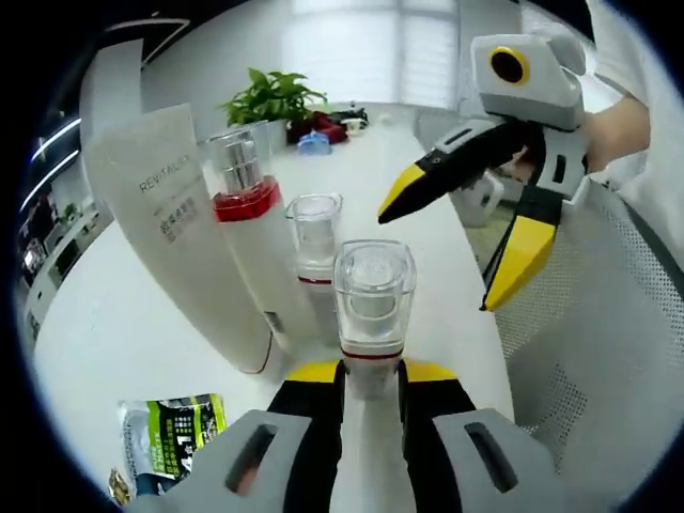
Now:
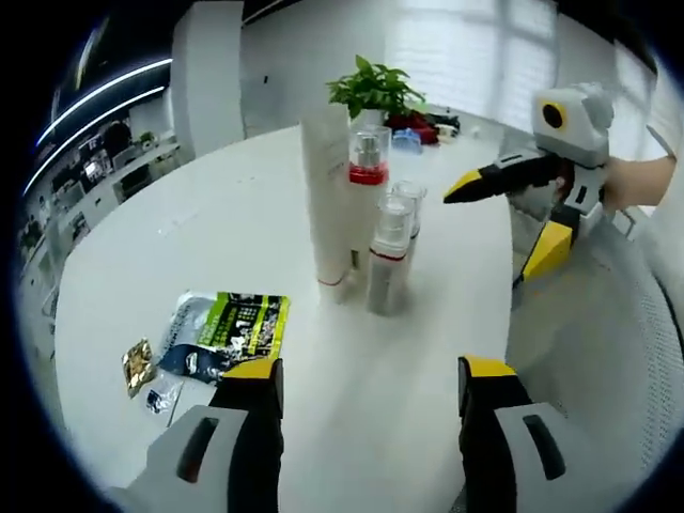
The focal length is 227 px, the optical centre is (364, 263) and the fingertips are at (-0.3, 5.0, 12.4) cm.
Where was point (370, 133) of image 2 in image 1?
[234, 136]
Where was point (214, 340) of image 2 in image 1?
[167, 465]
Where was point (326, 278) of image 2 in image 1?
[245, 366]
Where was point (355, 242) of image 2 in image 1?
[265, 300]
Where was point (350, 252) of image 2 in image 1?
[264, 316]
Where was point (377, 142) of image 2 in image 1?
[250, 147]
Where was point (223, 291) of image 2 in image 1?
[151, 400]
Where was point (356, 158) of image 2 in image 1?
[222, 183]
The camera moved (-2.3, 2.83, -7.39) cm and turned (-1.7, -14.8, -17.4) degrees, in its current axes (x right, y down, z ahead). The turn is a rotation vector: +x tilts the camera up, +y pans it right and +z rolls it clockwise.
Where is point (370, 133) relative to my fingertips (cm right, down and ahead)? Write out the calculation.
Same point in image 1: (234, 136)
Lens distortion: too large to triangulate
Depth by eye ≈ 17.2 cm
Right of the camera ≈ 0.5 cm
Down from the camera ≈ -11.2 cm
Offset = (right, down, depth) - fingertips = (0.5, -11.2, 17.2) - (-0.3, 5.0, 12.4) = (0.8, -16.2, 4.8) cm
Between the fingers? no
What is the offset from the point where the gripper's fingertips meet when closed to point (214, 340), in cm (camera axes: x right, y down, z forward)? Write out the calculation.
Same point in image 1: (167, 465)
Lens distortion: too large to triangulate
Depth by eye ≈ 18.8 cm
Right of the camera ≈ -15.6 cm
Down from the camera ≈ 8.0 cm
Offset = (right, down, depth) - fingertips = (-15.6, 8.0, 18.8) - (-0.3, 5.0, 12.4) = (-15.3, 3.0, 6.4) cm
Between the fingers? no
